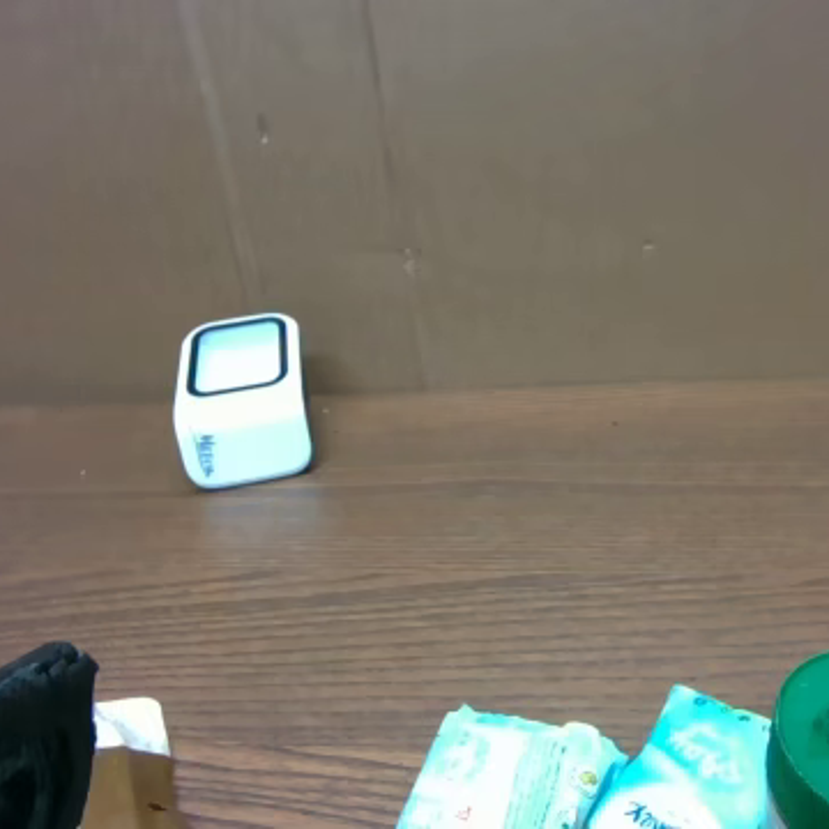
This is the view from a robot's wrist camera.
Set the gripper width for the white scanner at column 240, row 401: how wide is it? (in millimetres) No need to be exact. Just the number. 90
Estimate how far from the lens the white scanner at column 240, row 401 is. (in millimetres) No need to be exact. Just the number. 518
